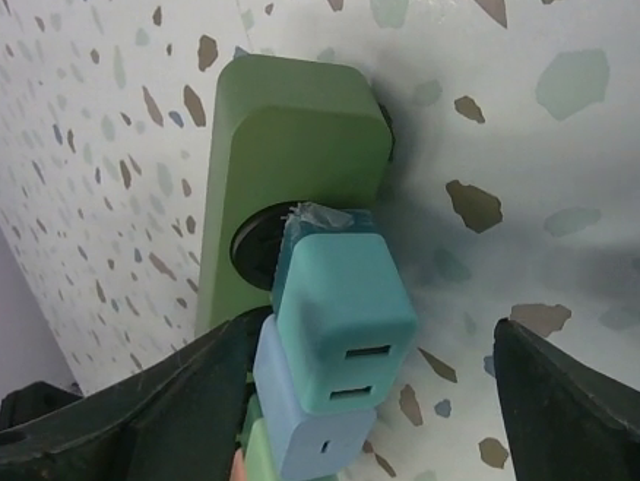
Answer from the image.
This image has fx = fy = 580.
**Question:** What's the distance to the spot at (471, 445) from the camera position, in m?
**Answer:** Estimated at 0.211 meters.

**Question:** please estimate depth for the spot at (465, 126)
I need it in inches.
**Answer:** It's 6.2 inches away.

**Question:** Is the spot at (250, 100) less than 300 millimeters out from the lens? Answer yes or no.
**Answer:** yes

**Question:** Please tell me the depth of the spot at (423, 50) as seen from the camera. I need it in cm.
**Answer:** I'd estimate 15.9 centimeters.

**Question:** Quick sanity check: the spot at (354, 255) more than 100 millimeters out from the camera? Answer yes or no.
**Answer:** yes

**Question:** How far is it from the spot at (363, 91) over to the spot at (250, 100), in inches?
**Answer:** Around 1.3 inches.

